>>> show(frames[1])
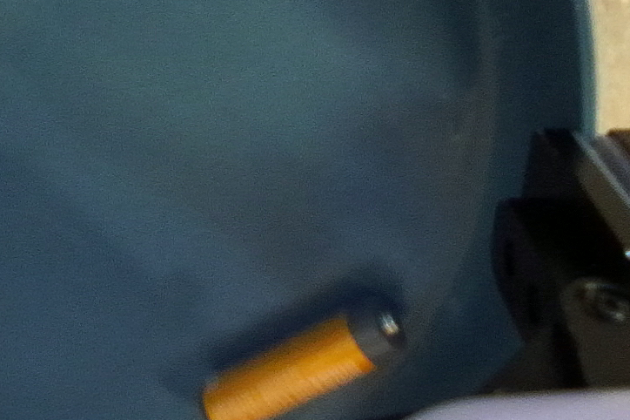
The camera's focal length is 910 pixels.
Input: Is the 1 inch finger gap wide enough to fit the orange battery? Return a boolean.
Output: true
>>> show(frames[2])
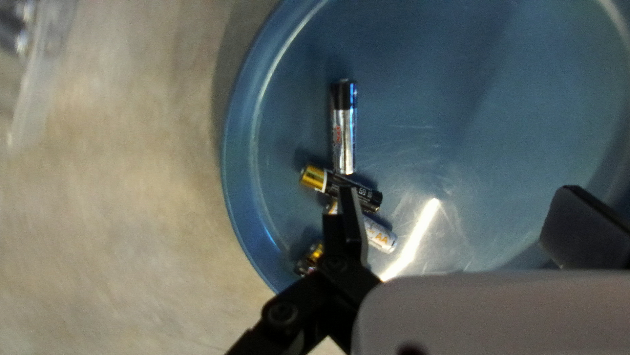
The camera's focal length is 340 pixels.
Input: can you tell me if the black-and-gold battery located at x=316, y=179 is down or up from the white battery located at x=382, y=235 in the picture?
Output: up
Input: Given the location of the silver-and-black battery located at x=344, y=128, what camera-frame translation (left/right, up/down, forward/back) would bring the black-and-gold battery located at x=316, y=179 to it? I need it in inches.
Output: 0.6 inches right; 1.1 inches up; 0.2 inches back
